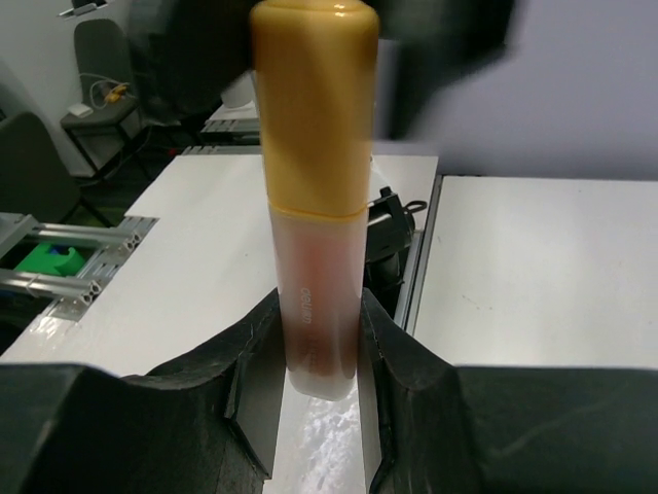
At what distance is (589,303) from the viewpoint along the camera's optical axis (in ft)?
1.619

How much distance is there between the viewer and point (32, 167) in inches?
58.14

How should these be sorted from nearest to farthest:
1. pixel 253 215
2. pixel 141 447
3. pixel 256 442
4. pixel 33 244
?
pixel 141 447 → pixel 256 442 → pixel 253 215 → pixel 33 244

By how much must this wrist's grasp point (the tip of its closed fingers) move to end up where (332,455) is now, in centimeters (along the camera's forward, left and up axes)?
(27.7, 0.0, -20.5)

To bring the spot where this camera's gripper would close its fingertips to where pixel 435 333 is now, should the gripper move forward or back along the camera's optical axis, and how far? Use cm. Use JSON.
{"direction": "forward", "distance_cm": 35.7}

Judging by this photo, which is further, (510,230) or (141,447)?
(510,230)

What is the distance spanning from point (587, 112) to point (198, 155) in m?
0.773

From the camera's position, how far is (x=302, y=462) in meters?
0.427

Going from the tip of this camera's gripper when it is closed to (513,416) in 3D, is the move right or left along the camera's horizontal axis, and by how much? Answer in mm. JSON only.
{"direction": "right", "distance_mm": 20}

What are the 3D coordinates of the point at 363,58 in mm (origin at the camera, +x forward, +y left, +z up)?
(72, -5, 33)

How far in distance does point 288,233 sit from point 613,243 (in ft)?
1.960

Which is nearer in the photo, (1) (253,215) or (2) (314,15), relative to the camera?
(2) (314,15)

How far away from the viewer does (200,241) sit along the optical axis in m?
0.717

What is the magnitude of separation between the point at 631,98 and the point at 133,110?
250.3 cm

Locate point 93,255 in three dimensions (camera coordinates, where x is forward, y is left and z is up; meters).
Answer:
(0.745, 0.456, -0.022)

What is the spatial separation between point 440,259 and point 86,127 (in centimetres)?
243.4

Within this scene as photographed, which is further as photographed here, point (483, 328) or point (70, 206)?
point (70, 206)

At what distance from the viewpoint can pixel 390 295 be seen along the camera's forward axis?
1.801 ft

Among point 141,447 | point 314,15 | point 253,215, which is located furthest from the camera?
point 253,215

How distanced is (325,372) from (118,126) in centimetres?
268.8

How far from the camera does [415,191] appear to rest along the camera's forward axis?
0.690m

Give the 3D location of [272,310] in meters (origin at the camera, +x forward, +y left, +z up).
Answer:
(0.115, 0.019, -0.019)

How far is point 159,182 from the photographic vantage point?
0.883 m

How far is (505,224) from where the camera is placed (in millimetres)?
609

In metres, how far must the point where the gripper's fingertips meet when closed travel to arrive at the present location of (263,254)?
0.526

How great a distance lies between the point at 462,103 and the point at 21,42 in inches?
99.11

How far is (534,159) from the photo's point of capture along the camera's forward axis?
68.9cm
